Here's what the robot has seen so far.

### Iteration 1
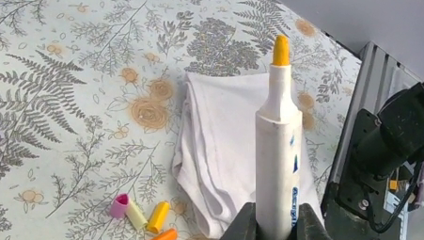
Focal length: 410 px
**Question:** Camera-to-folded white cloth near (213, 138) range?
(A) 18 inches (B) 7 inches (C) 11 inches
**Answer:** (A)


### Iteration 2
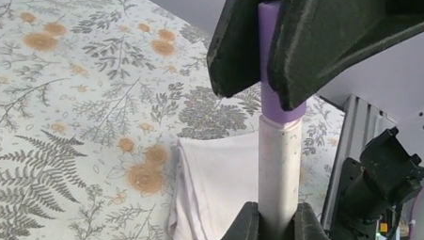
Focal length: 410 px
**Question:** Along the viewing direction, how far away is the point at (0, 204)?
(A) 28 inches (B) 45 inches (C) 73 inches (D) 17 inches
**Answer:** (D)


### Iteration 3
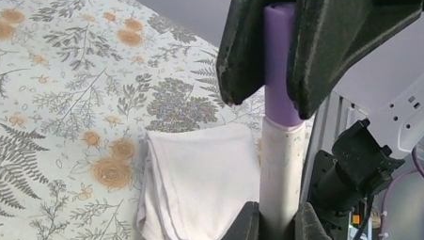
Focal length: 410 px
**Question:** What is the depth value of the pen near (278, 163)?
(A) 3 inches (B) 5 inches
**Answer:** (B)

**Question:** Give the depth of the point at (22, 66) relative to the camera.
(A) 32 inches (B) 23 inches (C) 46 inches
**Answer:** (B)


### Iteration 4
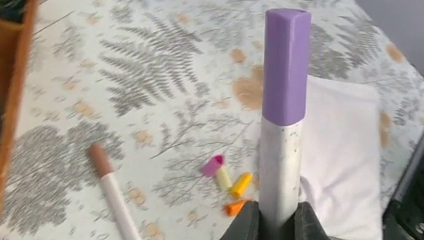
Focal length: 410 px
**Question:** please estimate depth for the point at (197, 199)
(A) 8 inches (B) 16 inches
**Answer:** (B)

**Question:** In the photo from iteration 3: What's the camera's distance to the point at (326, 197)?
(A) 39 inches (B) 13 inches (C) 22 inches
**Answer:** (C)

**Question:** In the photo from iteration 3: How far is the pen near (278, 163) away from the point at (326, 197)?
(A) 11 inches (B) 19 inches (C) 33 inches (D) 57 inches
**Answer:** (B)


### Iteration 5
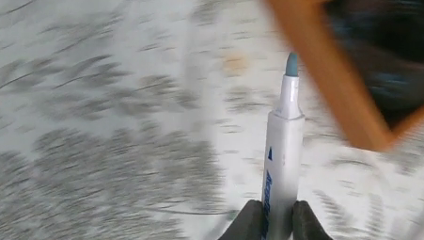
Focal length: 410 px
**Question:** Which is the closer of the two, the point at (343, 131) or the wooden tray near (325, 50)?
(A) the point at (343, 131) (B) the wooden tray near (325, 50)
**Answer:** (B)

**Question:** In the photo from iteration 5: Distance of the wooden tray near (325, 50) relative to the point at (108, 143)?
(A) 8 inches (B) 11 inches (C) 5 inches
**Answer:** (C)

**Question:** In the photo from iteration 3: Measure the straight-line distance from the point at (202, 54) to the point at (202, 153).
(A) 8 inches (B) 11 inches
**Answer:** (B)


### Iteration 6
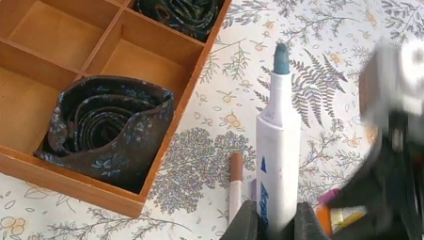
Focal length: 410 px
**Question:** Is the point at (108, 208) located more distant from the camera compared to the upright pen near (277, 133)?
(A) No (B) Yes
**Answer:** (B)

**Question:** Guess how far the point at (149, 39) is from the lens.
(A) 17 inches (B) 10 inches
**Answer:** (A)

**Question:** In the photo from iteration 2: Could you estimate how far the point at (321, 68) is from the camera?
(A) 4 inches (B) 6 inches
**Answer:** (A)

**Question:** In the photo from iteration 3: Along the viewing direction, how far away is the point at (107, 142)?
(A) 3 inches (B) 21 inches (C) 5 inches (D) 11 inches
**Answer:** (B)

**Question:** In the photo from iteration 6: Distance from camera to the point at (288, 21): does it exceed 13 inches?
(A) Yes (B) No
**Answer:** (A)

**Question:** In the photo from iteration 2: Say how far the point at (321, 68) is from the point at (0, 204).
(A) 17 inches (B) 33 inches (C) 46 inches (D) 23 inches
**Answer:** (A)

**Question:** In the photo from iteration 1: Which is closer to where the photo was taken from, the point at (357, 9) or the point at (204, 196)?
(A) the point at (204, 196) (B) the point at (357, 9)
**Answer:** (A)

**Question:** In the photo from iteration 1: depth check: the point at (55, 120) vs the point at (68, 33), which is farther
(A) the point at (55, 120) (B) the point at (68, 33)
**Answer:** (B)

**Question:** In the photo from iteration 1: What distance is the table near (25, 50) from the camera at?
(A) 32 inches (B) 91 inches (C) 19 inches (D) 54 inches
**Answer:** (C)

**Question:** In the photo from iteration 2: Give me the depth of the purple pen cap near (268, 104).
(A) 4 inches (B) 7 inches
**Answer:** (A)

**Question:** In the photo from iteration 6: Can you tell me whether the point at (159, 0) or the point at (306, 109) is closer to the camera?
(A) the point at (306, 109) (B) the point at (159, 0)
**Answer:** (B)

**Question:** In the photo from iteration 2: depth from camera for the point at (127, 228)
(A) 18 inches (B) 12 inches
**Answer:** (A)

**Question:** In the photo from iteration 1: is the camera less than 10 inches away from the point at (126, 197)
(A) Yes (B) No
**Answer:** (B)

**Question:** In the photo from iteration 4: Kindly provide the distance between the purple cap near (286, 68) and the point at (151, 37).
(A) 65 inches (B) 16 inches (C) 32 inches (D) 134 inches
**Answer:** (B)

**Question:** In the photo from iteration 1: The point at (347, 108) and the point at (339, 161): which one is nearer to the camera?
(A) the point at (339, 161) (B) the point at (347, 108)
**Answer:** (A)

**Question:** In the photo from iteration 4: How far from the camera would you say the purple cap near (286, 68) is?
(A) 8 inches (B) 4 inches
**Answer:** (B)

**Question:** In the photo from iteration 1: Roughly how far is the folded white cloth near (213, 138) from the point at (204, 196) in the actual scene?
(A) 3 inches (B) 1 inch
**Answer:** (A)

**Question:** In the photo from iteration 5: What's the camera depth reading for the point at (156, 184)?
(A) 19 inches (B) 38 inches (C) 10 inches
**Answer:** (C)

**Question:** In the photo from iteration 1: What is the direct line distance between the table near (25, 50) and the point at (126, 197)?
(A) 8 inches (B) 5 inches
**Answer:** (A)

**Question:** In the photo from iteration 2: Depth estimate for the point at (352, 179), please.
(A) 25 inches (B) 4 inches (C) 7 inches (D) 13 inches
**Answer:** (A)

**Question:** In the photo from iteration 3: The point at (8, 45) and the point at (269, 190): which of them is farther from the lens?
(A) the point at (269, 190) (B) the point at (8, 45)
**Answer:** (B)

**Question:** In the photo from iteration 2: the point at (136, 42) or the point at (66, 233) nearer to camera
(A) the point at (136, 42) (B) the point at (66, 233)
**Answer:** (B)

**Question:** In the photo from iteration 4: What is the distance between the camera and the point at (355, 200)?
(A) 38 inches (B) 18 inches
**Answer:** (B)

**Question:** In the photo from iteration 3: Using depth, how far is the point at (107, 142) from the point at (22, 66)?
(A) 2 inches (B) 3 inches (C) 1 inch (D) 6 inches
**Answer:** (D)

